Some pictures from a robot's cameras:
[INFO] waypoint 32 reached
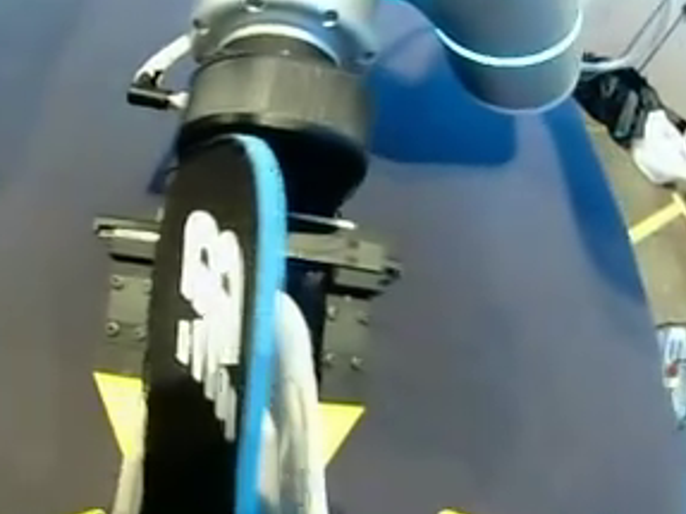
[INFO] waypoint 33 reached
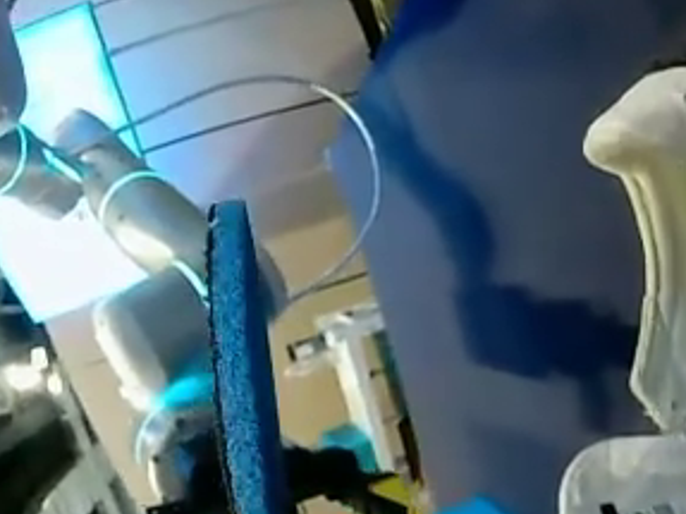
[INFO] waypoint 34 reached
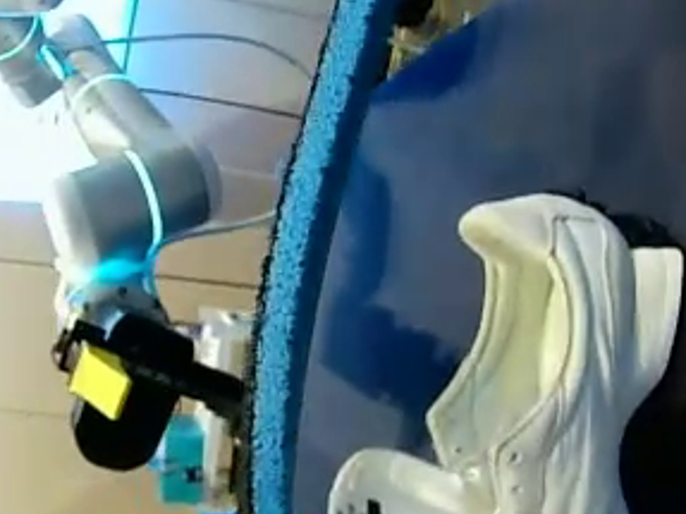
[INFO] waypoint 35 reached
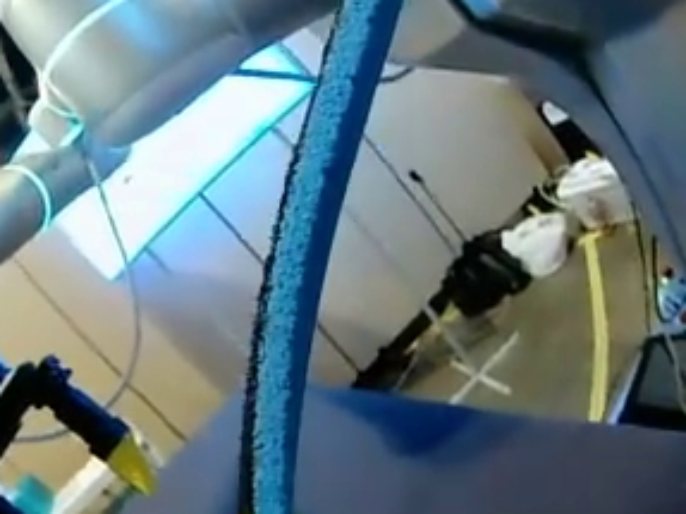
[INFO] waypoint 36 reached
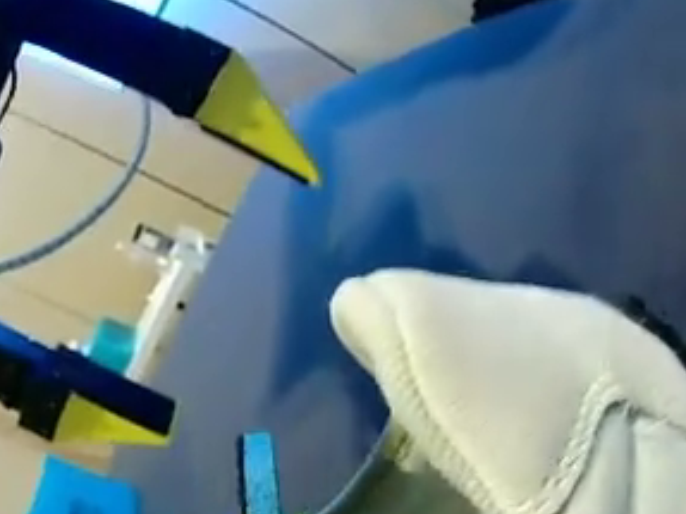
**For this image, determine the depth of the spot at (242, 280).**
25.2 in.

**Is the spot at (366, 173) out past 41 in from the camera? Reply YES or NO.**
NO.

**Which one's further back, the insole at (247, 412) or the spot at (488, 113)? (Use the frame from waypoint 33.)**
The spot at (488, 113).

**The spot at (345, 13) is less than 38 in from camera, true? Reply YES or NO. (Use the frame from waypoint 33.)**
NO.

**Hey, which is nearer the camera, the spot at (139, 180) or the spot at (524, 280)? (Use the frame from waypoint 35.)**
The spot at (139, 180).

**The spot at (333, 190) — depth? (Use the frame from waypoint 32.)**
7.3 in.

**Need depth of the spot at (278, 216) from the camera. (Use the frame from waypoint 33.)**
87.4 in.

